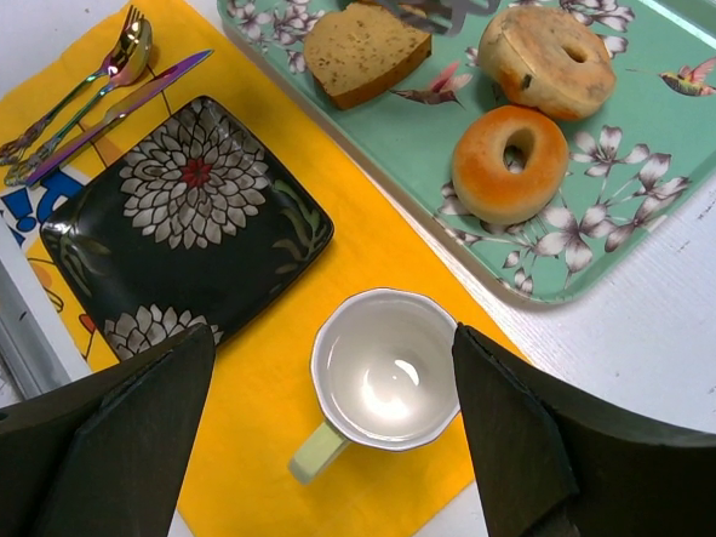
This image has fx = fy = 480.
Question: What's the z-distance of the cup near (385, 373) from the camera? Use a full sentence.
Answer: The cup near (385, 373) sits 34.1 cm from the camera.

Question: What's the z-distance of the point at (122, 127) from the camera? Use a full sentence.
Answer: The point at (122, 127) sits 45.0 cm from the camera.

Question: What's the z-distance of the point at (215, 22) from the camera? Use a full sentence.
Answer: The point at (215, 22) sits 48.2 cm from the camera.

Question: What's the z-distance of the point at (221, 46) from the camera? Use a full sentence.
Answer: The point at (221, 46) sits 46.7 cm from the camera.

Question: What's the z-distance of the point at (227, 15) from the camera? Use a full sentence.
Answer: The point at (227, 15) sits 47.3 cm from the camera.

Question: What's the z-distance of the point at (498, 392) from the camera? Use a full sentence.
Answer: The point at (498, 392) sits 10.7 cm from the camera.

